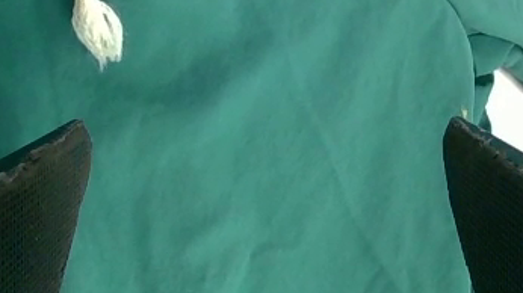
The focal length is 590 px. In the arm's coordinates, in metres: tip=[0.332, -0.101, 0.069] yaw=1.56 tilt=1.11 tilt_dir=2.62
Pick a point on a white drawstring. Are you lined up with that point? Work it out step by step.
White drawstring: pixel (95, 23)
Going straight down, the gripper lands at: (167, 127)
Offset right in the picture: about -0.028 m
Offset up in the picture: about 0.029 m
Picture right, in the arm's axes = (cos(yaw), sin(yaw)) = (cos(1.56), sin(1.56)) = (0.011, 1.000)
Picture up, in the arm's axes = (-sin(yaw), cos(yaw)) = (-1.000, 0.011)
Move = offset right * picture right + offset up * picture up = -0.028 * (0.011, 1.000) + 0.029 * (-1.000, 0.011) = (-0.029, -0.028) m
Goal = tip + move = (0.332, -0.101) + (-0.029, -0.028) = (0.303, -0.129) m
Distance to move = sqrt((-0.029)^2 + (-0.028)^2) = 0.040 m
Lined up (within 0.02 m)? 0.040 >= 0.02, so no
